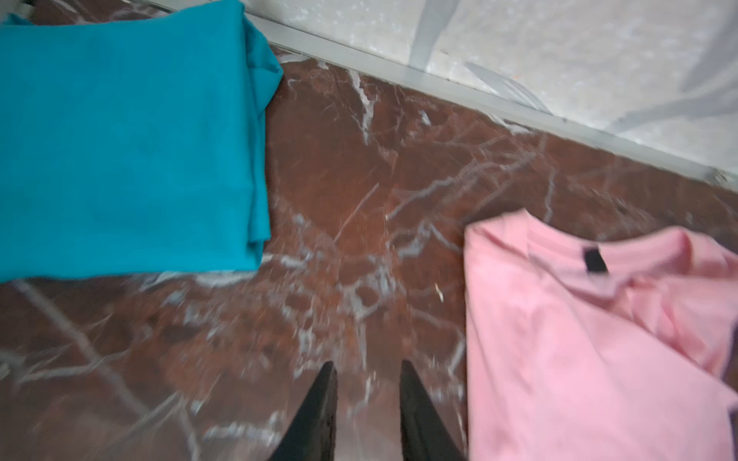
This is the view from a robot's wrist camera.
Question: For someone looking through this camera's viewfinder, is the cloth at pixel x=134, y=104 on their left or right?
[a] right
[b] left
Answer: b

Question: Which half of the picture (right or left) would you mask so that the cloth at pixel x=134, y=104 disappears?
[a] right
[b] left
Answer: b

